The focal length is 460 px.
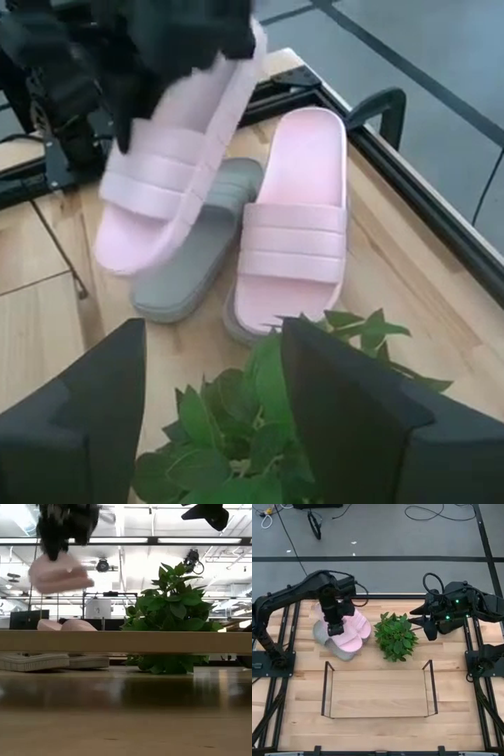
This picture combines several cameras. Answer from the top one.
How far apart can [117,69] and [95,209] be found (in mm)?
366

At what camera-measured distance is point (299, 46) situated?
266.0 centimetres

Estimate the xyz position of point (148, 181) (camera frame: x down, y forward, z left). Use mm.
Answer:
(-55, 344, 80)

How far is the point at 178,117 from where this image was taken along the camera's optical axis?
0.335 m

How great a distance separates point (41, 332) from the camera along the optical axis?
44.8cm

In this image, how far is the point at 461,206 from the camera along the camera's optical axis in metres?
1.769

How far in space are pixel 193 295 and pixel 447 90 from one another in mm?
2126

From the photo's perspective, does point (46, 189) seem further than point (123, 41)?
Yes

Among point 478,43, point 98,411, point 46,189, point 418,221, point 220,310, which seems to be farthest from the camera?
point 478,43

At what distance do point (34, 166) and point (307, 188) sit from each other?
456mm

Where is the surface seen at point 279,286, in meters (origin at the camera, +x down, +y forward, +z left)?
(0.032, 0.436, -0.024)

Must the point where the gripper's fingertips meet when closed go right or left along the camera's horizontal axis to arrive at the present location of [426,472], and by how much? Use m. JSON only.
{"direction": "right", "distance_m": 0.030}

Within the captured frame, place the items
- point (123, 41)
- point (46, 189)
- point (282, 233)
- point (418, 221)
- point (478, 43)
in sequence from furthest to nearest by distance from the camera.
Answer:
point (478, 43)
point (46, 189)
point (418, 221)
point (282, 233)
point (123, 41)

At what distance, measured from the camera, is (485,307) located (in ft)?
1.583

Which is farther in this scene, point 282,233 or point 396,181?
point 396,181

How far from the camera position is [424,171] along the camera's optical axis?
1.901 meters

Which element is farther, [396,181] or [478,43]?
[478,43]

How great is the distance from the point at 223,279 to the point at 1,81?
70.7 centimetres

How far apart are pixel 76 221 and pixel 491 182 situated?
1648mm

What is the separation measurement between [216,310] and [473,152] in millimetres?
1759

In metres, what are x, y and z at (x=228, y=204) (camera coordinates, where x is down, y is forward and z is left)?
(-0.055, 0.522, 0.028)

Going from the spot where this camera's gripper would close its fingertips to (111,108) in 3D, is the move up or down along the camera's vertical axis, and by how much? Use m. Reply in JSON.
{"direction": "up", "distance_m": 0.125}

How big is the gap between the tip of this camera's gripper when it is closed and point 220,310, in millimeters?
398

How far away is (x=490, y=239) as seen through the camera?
5.390ft

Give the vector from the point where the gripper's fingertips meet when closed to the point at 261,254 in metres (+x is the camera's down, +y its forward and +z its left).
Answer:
(-0.017, 0.326, -0.014)

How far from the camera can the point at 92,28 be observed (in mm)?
280

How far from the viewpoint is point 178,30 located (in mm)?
250
